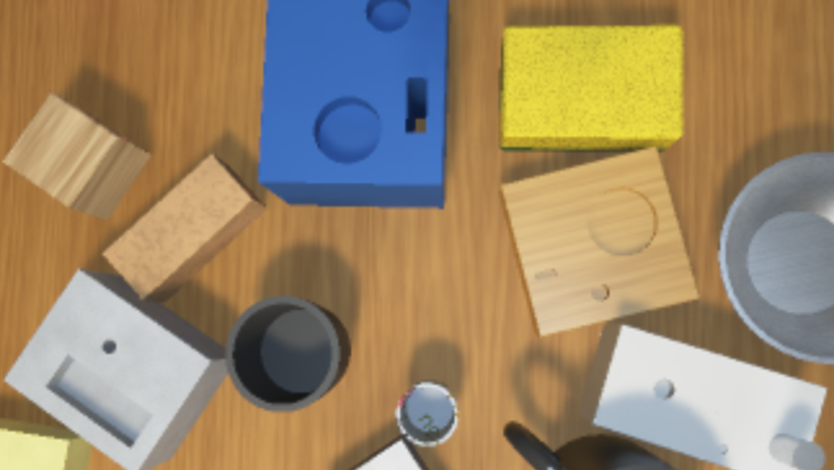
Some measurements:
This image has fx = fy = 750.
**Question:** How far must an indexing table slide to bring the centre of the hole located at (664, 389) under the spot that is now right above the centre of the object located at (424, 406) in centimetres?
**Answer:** approximately 12 cm

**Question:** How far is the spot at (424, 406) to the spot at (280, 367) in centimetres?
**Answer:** approximately 9 cm

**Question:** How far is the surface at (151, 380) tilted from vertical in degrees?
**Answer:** approximately 90°

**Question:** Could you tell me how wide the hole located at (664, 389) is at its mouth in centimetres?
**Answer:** approximately 1 cm

